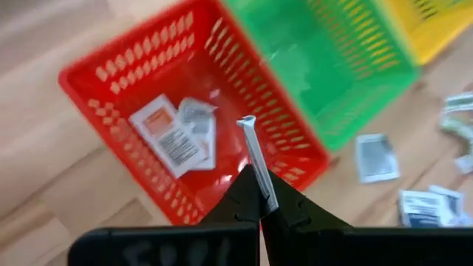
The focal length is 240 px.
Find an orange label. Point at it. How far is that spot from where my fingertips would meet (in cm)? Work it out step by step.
Where the fingertips would meet: pixel (260, 177), depth ≈ 11.0 cm
Orange label: pixel (158, 121), depth ≈ 19.5 cm
Ahead = object depth - fingertip depth = 19.5 - 11.0 = 8.5 cm
Right of the fingertips ≈ -7.6 cm
Down from the fingertips ≈ -3.0 cm
Distance = √(ahead² + right² + down²) = √(8.5² + (-7.6)² + (-3.0)²) = 11.8 cm
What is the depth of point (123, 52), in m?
0.154
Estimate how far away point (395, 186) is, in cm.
25.8
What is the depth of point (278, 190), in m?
0.081
